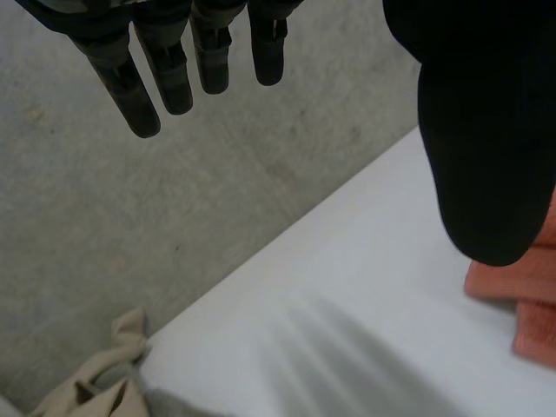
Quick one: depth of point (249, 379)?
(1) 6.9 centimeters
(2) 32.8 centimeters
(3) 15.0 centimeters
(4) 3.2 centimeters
2
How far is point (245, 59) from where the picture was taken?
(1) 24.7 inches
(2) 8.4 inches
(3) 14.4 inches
1
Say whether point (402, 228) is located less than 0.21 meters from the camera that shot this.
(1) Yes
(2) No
2
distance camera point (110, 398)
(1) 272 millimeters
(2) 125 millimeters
1
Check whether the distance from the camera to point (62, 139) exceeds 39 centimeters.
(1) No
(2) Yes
2
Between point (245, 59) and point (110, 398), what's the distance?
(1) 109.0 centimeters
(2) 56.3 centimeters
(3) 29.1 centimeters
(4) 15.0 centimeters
2
